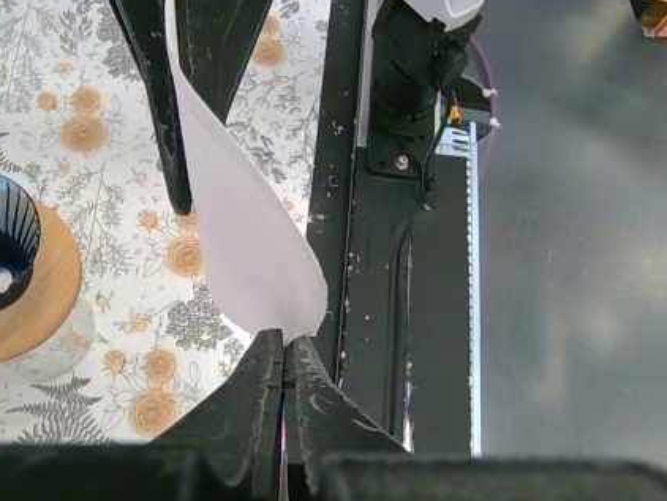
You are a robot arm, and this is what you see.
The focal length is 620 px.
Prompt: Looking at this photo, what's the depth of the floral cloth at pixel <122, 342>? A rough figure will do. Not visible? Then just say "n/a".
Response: ~529 mm

